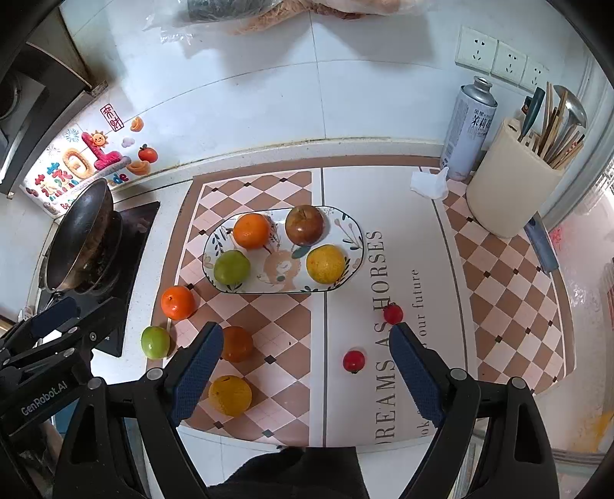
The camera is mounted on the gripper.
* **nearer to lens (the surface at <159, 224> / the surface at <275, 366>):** the surface at <275, 366>
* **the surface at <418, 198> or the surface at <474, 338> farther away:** the surface at <418, 198>
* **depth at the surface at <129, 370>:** 347 mm
